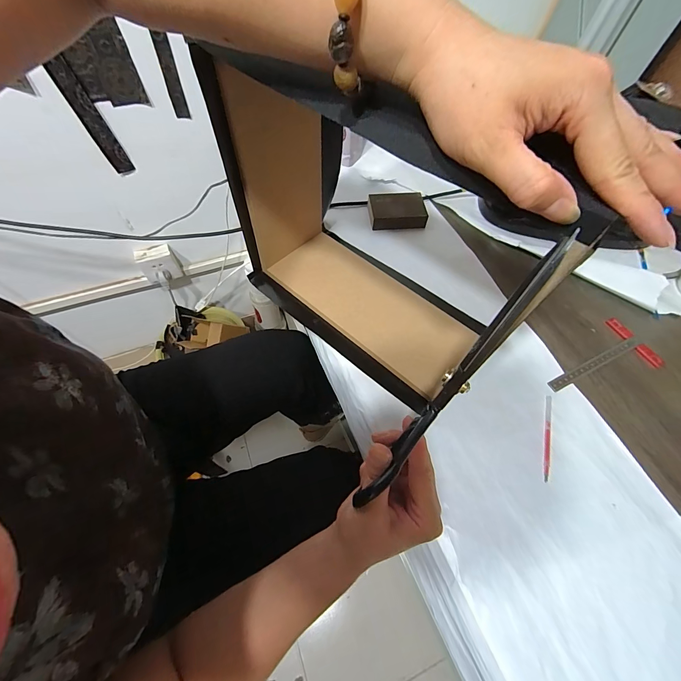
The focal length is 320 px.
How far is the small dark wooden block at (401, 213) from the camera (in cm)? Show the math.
Edge pixels: (368, 212), (427, 210)
True size ≈ 10.6 cm
Size in the image = √((427 − 368)² + (212 − 210)²) = 59 px
Depth = focal length × true size / size in the image = 320 × 10.6 / 59 = 57.5 cm
